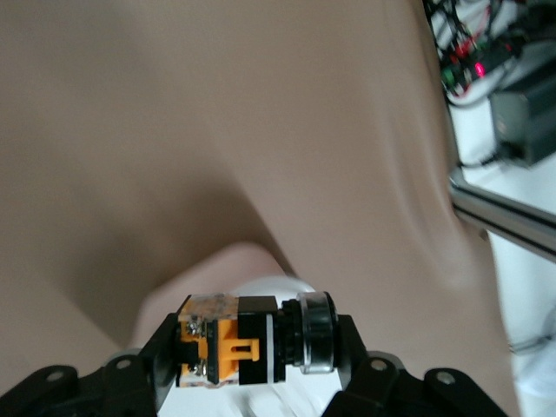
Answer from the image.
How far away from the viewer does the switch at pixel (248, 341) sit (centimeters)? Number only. 13.4
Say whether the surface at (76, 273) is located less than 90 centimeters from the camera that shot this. Yes.
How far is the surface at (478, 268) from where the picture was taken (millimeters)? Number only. 608
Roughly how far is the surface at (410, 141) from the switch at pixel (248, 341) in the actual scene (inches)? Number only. 16.6
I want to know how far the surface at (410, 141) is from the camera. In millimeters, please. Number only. 474
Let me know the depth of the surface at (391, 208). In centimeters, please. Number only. 50.5
